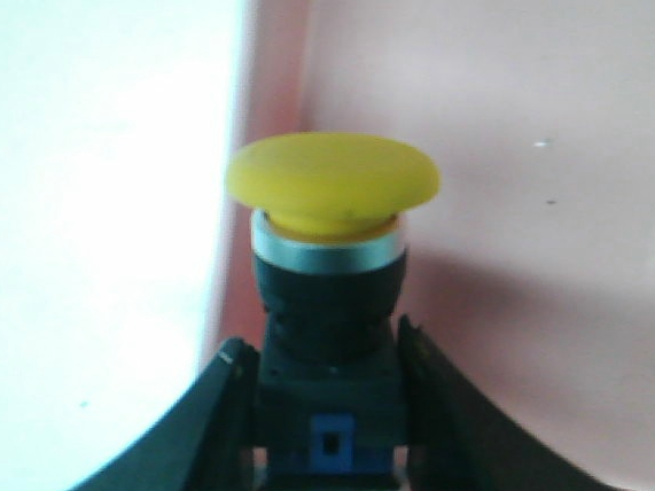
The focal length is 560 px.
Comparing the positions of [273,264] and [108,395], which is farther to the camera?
[108,395]

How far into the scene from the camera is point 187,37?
245mm

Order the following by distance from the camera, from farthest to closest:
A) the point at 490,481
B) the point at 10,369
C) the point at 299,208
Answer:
the point at 10,369 > the point at 299,208 > the point at 490,481

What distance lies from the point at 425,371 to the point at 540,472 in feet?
0.09

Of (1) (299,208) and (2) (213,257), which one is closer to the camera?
(1) (299,208)

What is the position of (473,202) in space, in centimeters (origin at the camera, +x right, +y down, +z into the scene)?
(6.5, -1.9, 25.2)

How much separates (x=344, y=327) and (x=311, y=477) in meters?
0.03

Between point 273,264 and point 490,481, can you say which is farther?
point 273,264

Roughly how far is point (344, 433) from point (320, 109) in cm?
16.9

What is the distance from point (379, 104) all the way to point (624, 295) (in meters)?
0.14

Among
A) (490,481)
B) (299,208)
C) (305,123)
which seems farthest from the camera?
(305,123)

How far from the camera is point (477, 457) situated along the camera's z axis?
72 millimetres

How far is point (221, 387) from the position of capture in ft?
0.30

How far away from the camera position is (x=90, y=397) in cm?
27.3

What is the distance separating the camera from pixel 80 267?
263 millimetres

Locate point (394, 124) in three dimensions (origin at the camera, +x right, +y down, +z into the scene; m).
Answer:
(0.029, -0.053, 0.246)

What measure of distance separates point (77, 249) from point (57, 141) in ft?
0.16

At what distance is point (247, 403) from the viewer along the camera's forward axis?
0.09 meters

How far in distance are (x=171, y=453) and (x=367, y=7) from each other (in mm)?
211

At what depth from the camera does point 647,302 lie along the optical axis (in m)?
0.26

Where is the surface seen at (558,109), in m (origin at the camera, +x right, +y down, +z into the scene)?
(0.099, -0.059, 0.245)

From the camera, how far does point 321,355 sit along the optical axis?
0.10 meters

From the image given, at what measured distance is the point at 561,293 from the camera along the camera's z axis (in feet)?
0.85
